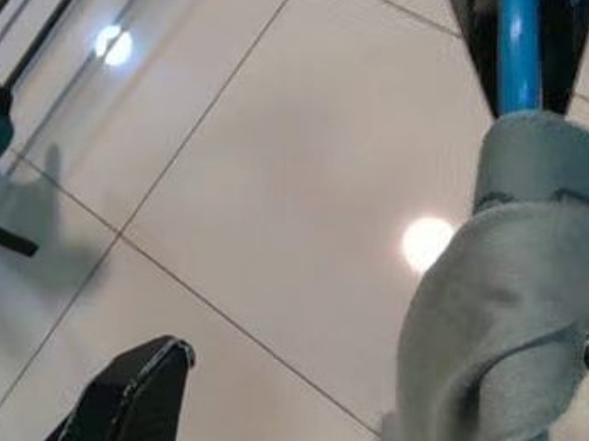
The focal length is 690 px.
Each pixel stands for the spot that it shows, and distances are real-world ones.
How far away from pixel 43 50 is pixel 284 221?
0.533 metres

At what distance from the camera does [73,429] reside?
80 mm

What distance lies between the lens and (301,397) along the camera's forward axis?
88.2 cm

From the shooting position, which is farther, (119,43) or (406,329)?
(119,43)

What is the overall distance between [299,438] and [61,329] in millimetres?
392

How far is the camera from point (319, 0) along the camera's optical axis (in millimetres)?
1054

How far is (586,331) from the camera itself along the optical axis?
0.115 meters

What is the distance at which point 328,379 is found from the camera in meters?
0.877

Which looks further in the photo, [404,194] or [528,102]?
[404,194]

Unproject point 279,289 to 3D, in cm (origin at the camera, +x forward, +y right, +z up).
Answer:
(93.3, -1.9, -9.3)

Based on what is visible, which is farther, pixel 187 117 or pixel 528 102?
pixel 187 117

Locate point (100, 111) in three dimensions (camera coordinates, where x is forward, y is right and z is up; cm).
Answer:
(110.6, -29.8, 16.8)

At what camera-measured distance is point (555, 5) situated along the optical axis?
13.8cm

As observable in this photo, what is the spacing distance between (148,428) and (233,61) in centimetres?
101.3

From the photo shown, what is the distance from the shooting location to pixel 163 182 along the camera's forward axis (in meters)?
1.037

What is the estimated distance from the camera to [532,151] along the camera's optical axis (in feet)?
0.389

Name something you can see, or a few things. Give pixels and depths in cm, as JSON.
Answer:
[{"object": "bunched garment", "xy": [496, 329], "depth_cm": 11.1}]

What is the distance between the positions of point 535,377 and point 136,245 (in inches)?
37.29
